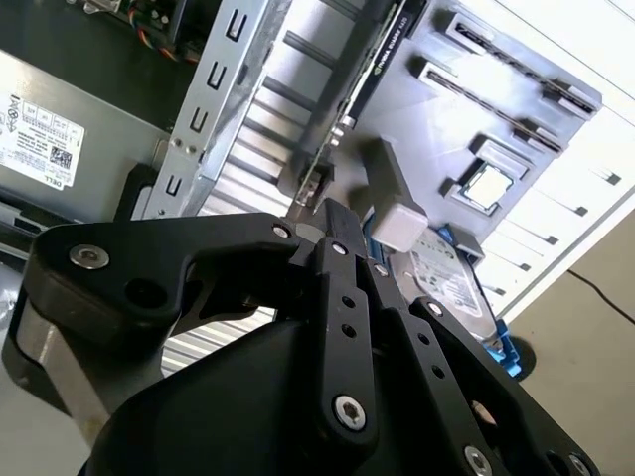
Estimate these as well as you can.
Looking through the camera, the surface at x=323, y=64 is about 325 mm away.
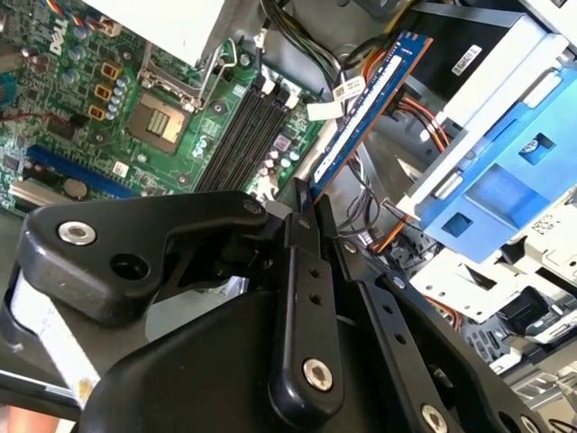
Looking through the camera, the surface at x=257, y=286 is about 103 mm away.
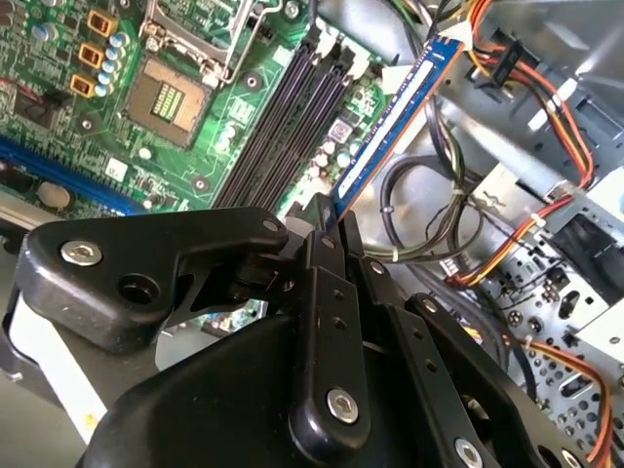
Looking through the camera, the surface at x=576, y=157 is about 217 mm away.
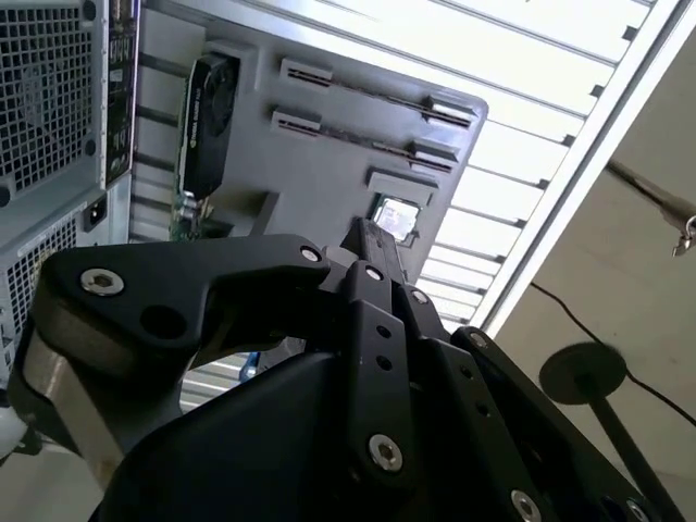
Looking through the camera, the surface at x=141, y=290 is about 72 mm away.
